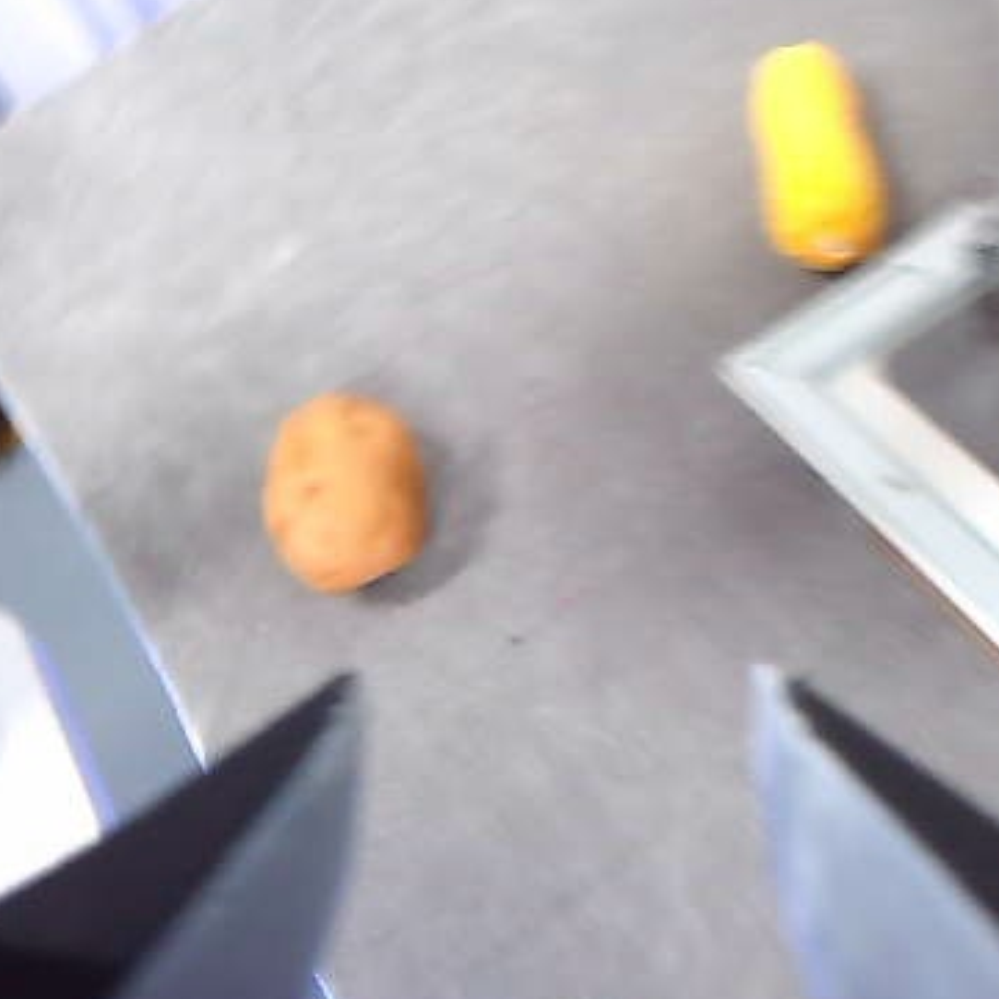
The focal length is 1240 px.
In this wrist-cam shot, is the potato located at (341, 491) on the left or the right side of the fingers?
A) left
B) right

A) left

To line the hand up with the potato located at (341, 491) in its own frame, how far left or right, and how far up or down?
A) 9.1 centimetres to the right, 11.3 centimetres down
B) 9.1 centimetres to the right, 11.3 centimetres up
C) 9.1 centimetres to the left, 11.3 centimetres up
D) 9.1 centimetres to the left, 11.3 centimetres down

D) 9.1 centimetres to the left, 11.3 centimetres down

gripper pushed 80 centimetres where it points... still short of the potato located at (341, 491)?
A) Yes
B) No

B) No

